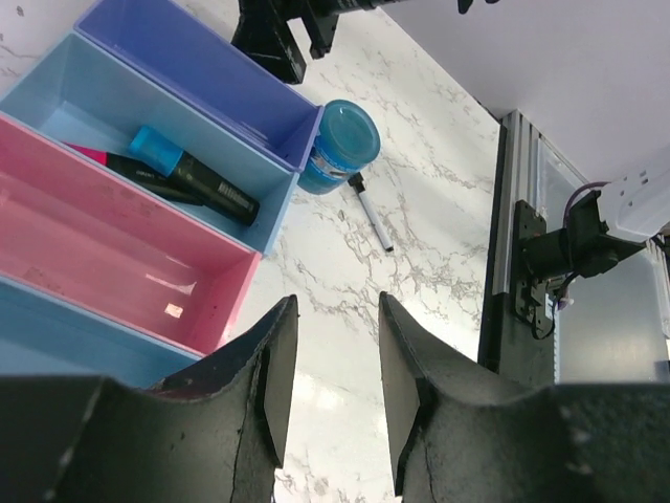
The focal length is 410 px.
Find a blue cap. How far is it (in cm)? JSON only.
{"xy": [150, 146], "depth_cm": 29.3}
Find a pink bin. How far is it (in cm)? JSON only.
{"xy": [87, 238], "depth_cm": 28.2}
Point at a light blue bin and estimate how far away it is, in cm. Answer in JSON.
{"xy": [49, 335], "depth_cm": 25.0}
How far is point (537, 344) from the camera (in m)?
0.555
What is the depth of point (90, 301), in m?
0.272
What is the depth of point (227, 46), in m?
0.308
